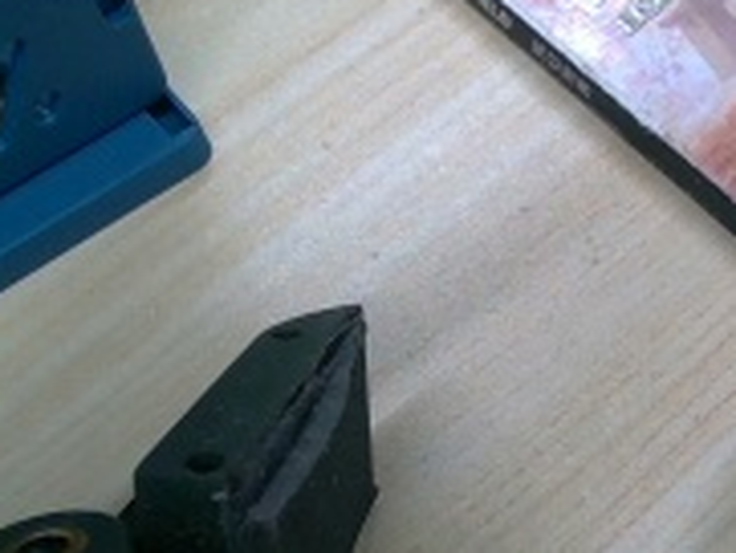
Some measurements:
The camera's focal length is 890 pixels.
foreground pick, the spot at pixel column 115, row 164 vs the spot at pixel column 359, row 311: spot at pixel column 359, row 311
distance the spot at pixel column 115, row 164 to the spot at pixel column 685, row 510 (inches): 3.4
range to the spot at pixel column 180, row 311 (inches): 4.8
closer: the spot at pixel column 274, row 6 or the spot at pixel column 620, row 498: spot at pixel column 620, row 498
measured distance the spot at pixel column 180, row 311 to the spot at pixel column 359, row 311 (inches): 1.4
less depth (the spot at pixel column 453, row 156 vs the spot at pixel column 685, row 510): spot at pixel column 685, row 510
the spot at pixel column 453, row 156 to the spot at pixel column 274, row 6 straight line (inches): 1.5
